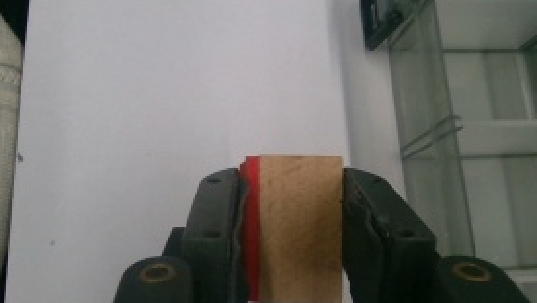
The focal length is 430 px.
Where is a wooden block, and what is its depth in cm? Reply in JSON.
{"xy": [297, 188], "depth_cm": 8.6}
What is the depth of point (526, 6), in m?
0.15
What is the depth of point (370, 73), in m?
0.18
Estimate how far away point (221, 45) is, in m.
0.18
